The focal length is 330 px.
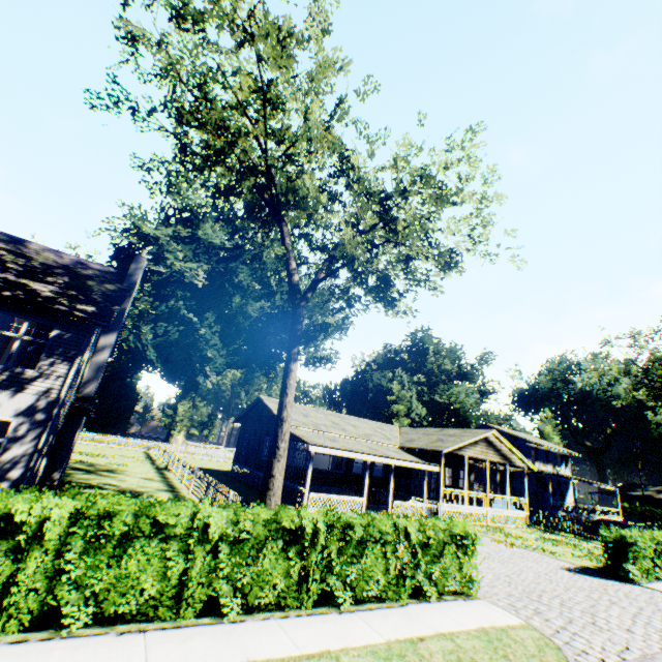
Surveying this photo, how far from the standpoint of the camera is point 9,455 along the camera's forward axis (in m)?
12.1

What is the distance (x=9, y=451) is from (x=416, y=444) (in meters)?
23.2

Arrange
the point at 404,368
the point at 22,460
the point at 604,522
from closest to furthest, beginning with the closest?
the point at 22,460, the point at 604,522, the point at 404,368

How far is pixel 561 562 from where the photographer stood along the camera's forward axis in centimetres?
1552

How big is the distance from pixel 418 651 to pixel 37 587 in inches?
246

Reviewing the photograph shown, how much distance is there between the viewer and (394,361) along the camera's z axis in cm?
6675

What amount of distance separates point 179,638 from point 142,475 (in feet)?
63.9

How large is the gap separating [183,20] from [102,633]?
732 inches

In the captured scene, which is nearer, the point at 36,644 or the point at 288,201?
the point at 36,644

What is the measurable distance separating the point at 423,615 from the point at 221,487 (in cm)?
886

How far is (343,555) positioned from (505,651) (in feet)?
11.2

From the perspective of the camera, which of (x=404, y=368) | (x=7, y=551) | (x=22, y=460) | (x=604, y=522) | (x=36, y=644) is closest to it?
(x=36, y=644)

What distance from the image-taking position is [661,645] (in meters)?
7.89

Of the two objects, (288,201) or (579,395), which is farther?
(579,395)

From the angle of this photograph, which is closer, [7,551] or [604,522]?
[7,551]

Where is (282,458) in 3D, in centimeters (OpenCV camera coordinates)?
(-160, 424, 1098)

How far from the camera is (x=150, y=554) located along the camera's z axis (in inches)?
220

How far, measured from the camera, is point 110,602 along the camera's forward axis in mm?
5211

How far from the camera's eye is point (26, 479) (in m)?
12.1

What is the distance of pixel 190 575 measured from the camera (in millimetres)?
5832

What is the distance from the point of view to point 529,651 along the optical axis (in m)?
6.48

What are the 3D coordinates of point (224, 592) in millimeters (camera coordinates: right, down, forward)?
(-1929, 4753, 6023)

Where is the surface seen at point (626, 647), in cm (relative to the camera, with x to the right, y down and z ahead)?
(672, 719, 753)
